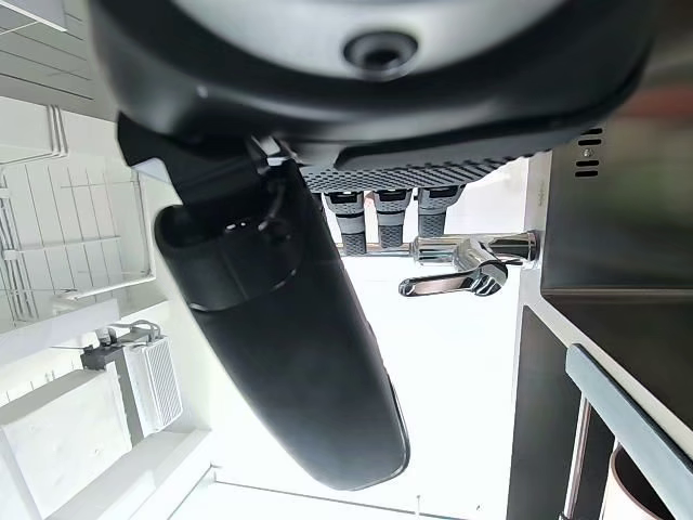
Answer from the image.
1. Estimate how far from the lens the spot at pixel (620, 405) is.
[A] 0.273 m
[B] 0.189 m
B
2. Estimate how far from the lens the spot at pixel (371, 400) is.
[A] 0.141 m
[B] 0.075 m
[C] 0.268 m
B
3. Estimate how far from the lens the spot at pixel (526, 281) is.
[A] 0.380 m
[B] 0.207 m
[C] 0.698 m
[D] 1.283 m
A
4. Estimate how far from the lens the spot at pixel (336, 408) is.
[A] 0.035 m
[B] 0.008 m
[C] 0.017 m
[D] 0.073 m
D
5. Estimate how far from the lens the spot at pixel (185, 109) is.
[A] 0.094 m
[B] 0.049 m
B
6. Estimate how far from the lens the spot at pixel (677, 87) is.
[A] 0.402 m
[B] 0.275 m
B
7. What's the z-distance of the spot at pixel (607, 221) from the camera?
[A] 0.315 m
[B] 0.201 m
A
